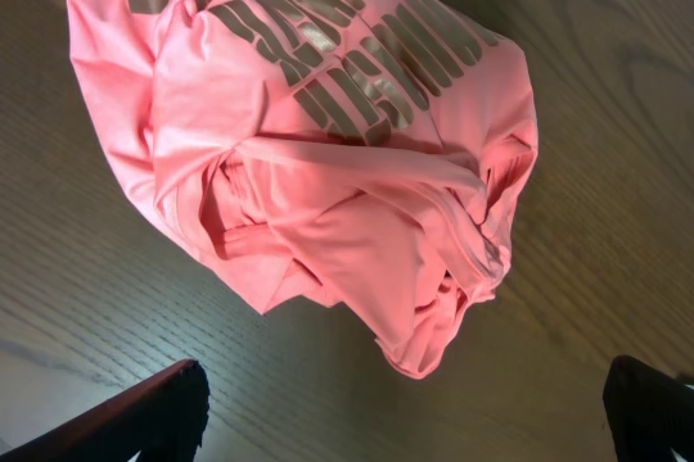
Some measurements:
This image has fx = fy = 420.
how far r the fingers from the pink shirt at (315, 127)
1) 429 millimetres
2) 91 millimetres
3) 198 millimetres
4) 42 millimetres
3
